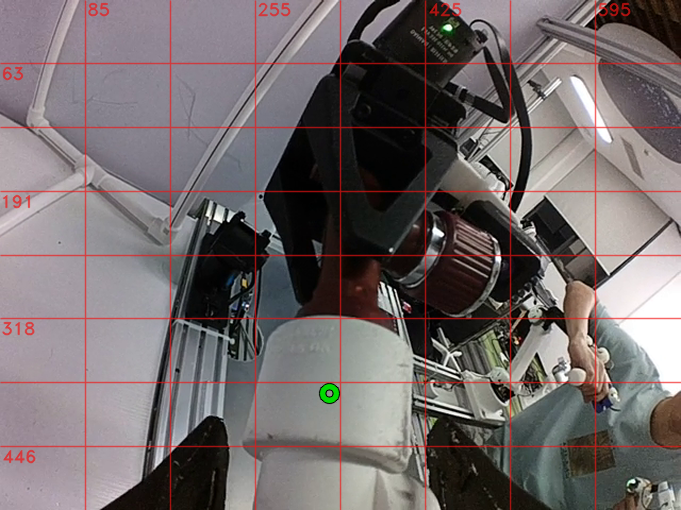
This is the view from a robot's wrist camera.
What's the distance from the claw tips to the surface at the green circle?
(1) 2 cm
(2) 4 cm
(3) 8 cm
2

